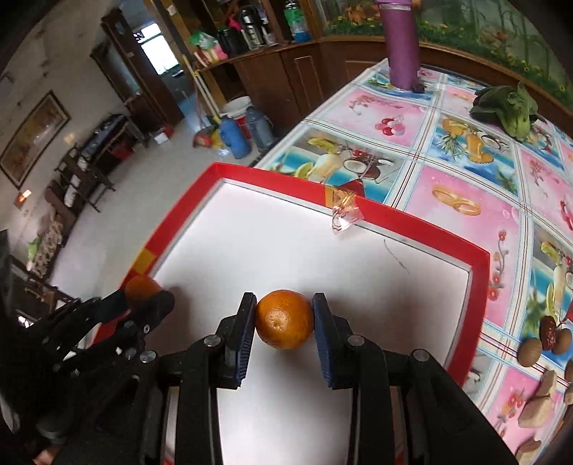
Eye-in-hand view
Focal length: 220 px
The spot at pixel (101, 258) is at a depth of 159.4 cm.
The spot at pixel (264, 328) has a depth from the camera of 10.5 cm.
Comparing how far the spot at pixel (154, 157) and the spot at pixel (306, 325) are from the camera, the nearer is the spot at pixel (306, 325).
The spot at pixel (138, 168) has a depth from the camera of 233.8 cm.
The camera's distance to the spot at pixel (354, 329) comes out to 12.6 cm.
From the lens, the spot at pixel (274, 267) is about 16.2 cm away.
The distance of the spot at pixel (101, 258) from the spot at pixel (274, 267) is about 227.4 cm.
